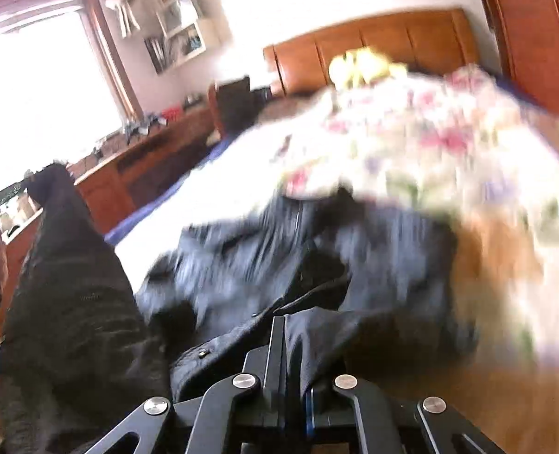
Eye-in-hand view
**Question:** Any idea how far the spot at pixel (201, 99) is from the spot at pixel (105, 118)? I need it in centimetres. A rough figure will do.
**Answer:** 85 centimetres

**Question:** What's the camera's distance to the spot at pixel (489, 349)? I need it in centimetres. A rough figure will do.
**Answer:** 19 centimetres

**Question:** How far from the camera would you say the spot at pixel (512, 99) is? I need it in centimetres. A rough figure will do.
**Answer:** 78 centimetres

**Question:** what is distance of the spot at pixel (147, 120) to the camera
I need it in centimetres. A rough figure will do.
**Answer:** 173 centimetres

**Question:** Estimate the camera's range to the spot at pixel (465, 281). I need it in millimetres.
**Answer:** 273 millimetres

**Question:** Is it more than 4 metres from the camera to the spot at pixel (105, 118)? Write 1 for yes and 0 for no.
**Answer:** 0

